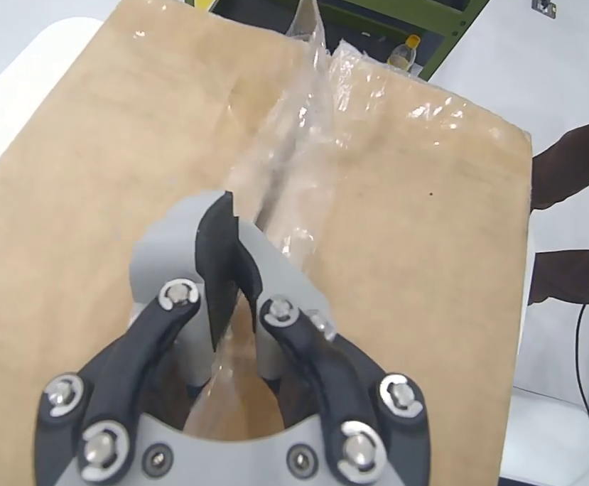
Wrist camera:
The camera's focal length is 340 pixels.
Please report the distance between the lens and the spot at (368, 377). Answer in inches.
~3.3 in
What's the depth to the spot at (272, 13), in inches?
~41.5 in
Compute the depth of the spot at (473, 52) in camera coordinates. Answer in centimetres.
~138.8 cm
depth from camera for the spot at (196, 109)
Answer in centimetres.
~16.1 cm
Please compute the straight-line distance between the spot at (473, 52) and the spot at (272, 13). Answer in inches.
~33.1 in
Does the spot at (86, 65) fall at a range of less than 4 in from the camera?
No
